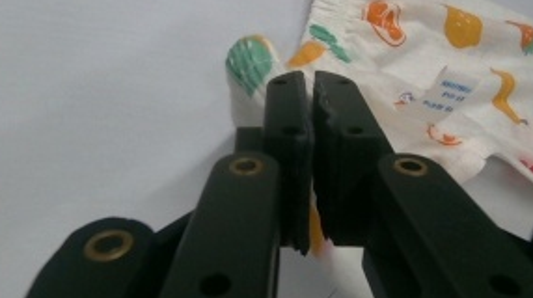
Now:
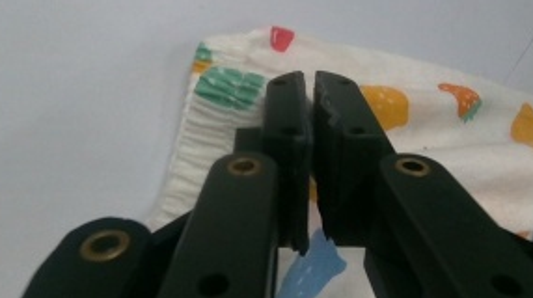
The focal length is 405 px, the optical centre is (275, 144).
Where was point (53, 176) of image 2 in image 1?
[220, 37]
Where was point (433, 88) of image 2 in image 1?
[501, 21]
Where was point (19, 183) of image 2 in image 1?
[199, 38]
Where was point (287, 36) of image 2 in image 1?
out of view
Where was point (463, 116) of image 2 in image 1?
[524, 48]
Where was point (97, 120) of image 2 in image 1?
[248, 5]
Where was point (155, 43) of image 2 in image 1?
out of view
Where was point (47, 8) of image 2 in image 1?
out of view
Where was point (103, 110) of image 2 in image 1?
out of view
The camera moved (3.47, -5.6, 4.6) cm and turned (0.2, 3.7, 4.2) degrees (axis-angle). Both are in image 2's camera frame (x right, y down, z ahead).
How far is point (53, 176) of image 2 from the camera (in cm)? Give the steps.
Match in image 1: (220, 37)
Lens distortion: small
With the camera's turn undone = (220, 37) rotated by (-0.2, -3.7, -4.2) degrees = (185, 43)
Shift in y = 43 - 176 = -133 px
Pixels from centre = 43 - 144 = -101 px
Depth = (focal length * move down - pixels from centre * move ahead) / shift = (405 * (-5.6) - (-101) * 4.6) / (-133) = (-2268 - (-464.6)) / (-133) = -1803.4 / (-133) = 13.6 cm
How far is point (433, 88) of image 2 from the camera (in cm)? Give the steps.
Match in image 1: (501, 21)
Lens distortion: small
With the camera's turn undone = (501, 21) rotated by (-0.2, -3.7, -4.2) degrees = (459, 12)
Shift in y = 12 - 88 = -76 px
Pixels from centre = 12 - 144 = -132 px
Depth = (focal length * move down - pixels from centre * move ahead) / shift = (405 * (-5.6) - (-132) * 4.6) / (-76) = (-2268 - (-607.2)) / (-76) = -1660.8 / (-76) = 21.9 cm
